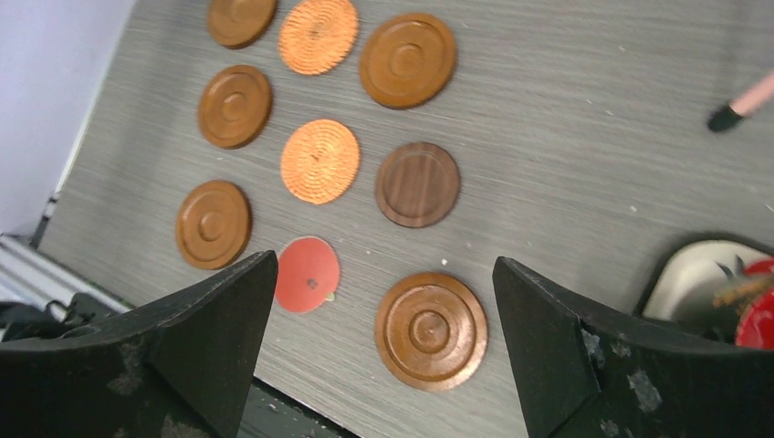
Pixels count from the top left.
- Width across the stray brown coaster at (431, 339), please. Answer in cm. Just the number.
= 10.7
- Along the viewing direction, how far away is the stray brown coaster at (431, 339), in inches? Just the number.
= 14.7
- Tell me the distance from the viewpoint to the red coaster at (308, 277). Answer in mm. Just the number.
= 431
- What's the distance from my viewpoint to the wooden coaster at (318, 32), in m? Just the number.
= 0.477
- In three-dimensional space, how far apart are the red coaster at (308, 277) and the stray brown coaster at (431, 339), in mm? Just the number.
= 150
